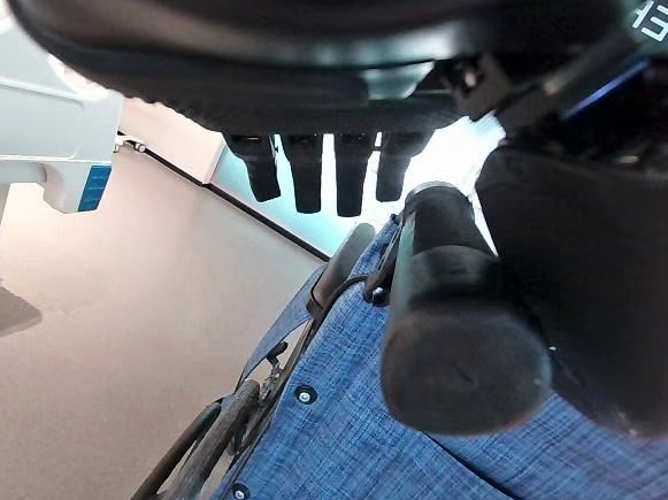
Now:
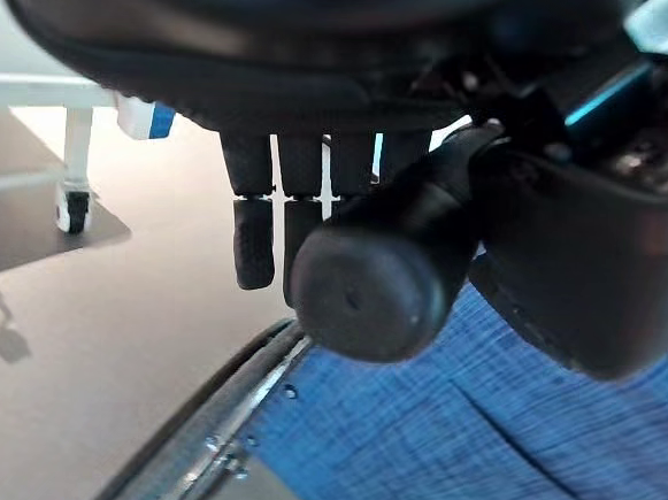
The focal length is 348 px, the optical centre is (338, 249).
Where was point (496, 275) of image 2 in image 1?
on the gripper
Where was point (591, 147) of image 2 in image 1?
on the gripper
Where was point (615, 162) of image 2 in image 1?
on the gripper
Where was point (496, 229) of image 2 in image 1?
on the gripper
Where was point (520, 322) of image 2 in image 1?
on the gripper
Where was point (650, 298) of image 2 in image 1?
on the gripper
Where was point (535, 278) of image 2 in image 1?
on the gripper
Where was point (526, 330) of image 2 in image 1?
on the gripper
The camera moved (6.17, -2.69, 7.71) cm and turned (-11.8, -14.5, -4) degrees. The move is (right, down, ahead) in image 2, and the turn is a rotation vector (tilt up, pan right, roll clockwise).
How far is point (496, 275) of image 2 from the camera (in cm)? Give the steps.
In image 1: it moves with the camera, so can't triangulate
Depth by eye ≈ 7.2 cm
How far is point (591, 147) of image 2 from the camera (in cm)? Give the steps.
In image 1: it moves with the camera, so can't triangulate
Depth by eye ≈ 4.8 cm
